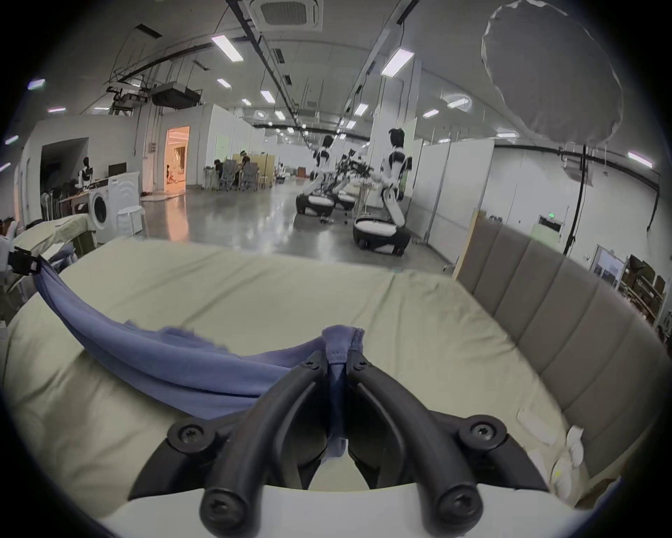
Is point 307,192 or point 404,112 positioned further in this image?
point 404,112

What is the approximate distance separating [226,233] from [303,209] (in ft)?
5.371

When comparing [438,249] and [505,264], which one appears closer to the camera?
[505,264]

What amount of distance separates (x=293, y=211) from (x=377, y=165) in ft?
9.894

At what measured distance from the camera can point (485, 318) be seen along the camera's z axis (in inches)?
23.55

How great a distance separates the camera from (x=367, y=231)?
2.315m

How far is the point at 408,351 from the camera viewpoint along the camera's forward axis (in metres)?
0.437

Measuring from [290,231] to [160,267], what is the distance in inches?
89.26

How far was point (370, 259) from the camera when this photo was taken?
2249 mm

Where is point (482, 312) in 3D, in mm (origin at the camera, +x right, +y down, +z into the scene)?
(573, 170, 635)

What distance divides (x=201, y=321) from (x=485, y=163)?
112.57 inches

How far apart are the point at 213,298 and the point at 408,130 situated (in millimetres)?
3770

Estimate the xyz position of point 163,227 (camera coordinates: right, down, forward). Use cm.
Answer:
(-265.5, -64.2, 226.6)

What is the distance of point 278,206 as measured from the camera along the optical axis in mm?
4219

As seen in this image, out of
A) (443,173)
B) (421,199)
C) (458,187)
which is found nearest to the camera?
(458,187)

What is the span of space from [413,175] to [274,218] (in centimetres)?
294.7

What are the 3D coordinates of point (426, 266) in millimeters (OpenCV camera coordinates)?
(1153, -41, 2374)

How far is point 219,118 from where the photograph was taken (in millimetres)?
4940

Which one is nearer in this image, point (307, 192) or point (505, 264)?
point (505, 264)

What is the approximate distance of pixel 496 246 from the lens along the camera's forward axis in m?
0.642

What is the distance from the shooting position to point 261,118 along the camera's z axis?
6116 mm

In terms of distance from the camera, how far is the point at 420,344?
46.2 cm

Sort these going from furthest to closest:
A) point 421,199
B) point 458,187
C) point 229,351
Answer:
point 421,199, point 458,187, point 229,351
